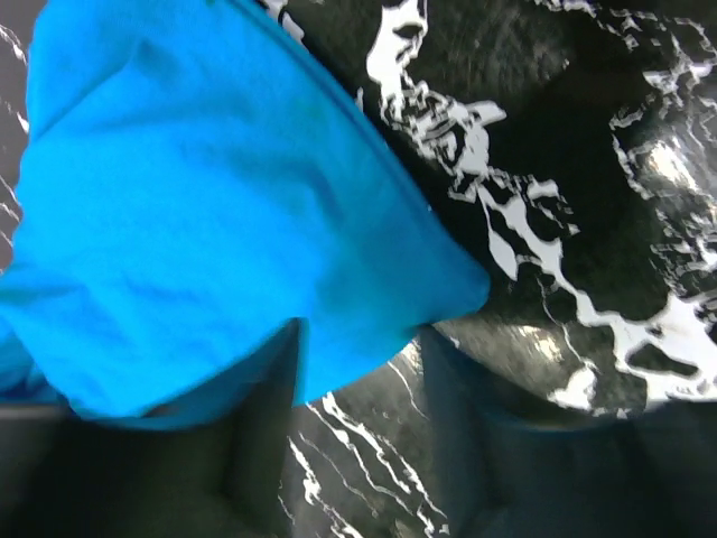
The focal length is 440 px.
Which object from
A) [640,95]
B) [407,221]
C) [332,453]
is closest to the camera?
[640,95]

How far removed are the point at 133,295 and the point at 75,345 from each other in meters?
0.058

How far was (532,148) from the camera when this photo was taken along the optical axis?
11.8 cm

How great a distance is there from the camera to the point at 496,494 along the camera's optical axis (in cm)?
6.4

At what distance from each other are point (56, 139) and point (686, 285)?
0.216 metres

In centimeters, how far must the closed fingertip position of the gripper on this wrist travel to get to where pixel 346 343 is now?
0.9

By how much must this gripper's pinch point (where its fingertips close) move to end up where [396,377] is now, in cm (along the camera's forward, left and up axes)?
(2.9, -1.5, -2.2)

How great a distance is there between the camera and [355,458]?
0.215 m

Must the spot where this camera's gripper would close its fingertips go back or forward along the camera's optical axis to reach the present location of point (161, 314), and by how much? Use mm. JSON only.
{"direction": "forward", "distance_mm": 38}

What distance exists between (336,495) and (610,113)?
8.66 inches

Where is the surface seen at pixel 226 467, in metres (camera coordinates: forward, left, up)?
(0.070, 0.022, -0.031)

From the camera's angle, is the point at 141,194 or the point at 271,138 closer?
the point at 271,138

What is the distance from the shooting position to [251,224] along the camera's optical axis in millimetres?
150

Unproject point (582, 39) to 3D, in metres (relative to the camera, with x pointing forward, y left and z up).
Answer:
(0.102, -0.052, 0.055)

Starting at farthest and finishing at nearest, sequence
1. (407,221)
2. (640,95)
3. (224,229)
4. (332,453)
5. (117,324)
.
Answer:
(332,453), (117,324), (224,229), (407,221), (640,95)

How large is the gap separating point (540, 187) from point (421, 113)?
0.130 feet

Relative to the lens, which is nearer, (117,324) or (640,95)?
(640,95)

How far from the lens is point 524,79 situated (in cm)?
11.1

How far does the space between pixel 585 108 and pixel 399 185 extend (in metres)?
0.052

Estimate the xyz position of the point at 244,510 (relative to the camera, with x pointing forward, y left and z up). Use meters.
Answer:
(0.080, 0.022, -0.044)

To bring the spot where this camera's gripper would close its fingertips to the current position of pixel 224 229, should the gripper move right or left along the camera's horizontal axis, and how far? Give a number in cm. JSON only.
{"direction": "left", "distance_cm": 4.7}

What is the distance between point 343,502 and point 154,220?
6.92 inches

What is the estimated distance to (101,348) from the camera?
21.1cm

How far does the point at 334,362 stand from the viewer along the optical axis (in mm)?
161

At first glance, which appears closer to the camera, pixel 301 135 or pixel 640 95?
pixel 640 95

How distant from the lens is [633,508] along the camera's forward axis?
0.038 m

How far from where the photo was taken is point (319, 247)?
14.4 cm
